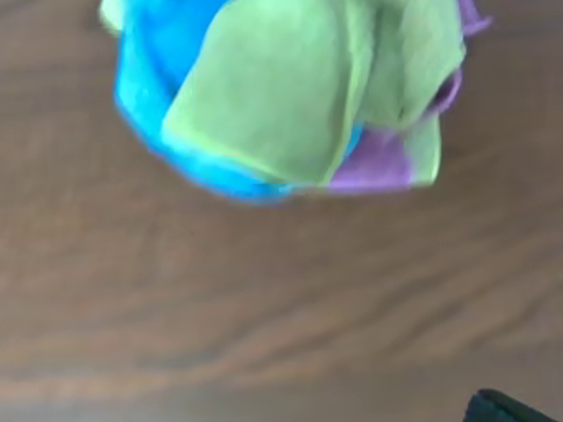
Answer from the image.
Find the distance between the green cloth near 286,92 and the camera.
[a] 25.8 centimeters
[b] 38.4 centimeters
a
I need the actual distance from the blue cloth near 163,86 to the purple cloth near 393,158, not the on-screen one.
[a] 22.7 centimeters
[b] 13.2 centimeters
b
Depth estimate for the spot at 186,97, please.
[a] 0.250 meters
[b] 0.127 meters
a
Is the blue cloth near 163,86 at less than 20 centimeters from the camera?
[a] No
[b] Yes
a
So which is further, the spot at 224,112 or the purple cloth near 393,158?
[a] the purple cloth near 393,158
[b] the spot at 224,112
a
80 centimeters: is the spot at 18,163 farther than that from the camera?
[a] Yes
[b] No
b
